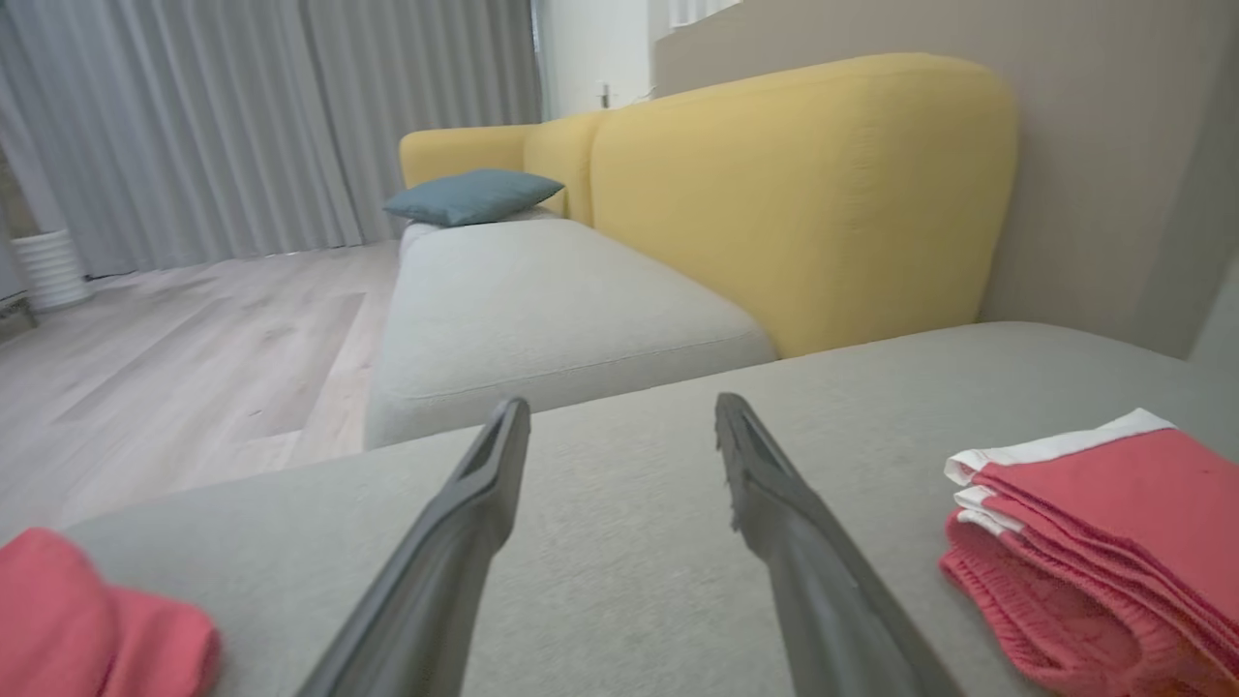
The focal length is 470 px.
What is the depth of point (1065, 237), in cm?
61.6
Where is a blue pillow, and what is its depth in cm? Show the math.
Position in the image: (475, 196)
Endpoints: (384, 209), (563, 185)
Size in the image = sqrt((563 - 384)**2 + (209 - 185)**2) = 181 px
Real size ~ 64.9 cm
Distance from the camera = focal length * real size / size in the image = 470 * 64.9 / 181 = 168.5 cm
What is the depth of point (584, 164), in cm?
159.2
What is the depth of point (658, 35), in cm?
164.3
